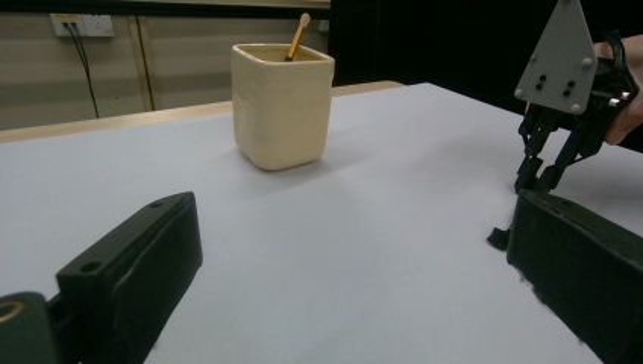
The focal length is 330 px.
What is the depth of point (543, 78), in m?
0.28
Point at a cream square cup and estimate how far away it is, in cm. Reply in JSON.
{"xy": [279, 87], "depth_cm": 28.1}
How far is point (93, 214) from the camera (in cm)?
25.2
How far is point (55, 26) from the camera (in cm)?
106.8
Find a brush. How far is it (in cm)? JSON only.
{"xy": [304, 20], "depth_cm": 34.3}
